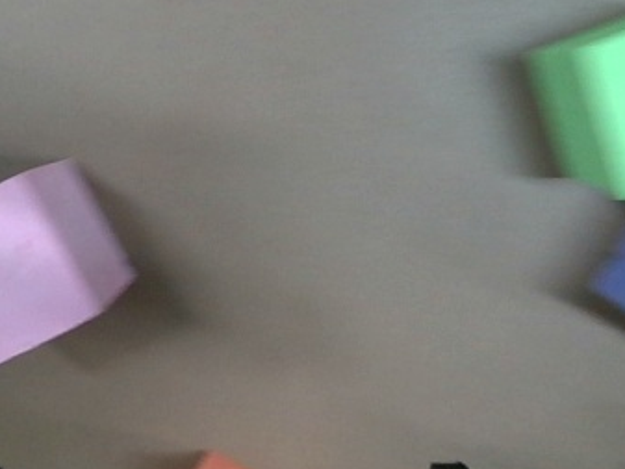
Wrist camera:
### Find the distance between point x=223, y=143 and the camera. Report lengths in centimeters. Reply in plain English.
Around 32.2 centimetres.

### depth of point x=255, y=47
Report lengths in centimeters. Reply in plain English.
Depth: 31.4 centimetres.

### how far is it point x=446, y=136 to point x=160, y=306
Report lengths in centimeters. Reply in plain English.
About 15.3 centimetres.

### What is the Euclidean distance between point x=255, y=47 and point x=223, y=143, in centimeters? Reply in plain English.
Close to 4.5 centimetres.

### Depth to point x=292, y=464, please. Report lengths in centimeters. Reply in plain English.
35.2 centimetres, roughly.

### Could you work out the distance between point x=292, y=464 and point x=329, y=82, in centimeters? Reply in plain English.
approx 18.3 centimetres

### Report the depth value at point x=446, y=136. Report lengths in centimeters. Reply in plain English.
Its depth is about 32.2 centimetres.

